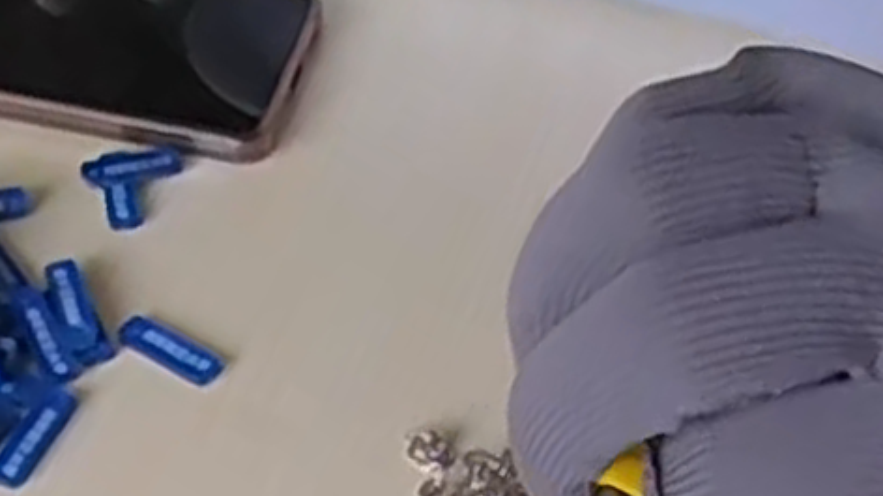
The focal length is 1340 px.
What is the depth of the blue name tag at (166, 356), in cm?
35.4
